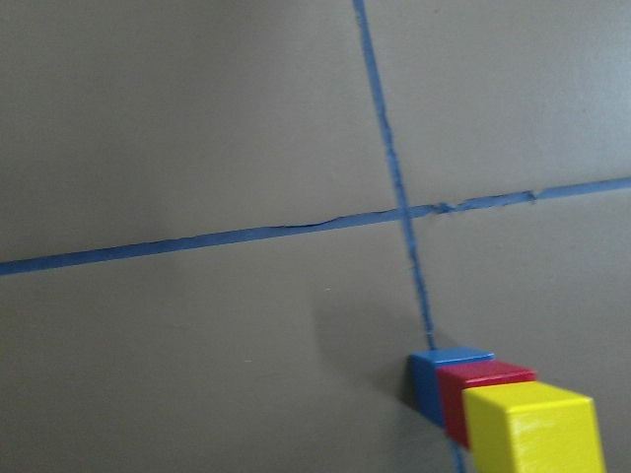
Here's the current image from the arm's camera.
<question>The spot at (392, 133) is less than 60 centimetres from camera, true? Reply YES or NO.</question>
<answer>YES</answer>
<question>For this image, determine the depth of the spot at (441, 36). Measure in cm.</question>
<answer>42.8 centimetres</answer>
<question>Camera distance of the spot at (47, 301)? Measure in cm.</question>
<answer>34.8 centimetres</answer>
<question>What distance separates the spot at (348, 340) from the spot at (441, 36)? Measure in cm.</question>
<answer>29.2 centimetres</answer>
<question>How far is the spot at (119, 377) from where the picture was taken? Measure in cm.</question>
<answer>34.9 centimetres</answer>
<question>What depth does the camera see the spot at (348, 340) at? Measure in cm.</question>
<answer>37.9 centimetres</answer>
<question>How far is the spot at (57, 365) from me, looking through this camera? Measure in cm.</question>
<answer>34.4 centimetres</answer>
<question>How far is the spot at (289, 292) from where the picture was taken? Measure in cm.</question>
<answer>37.7 centimetres</answer>
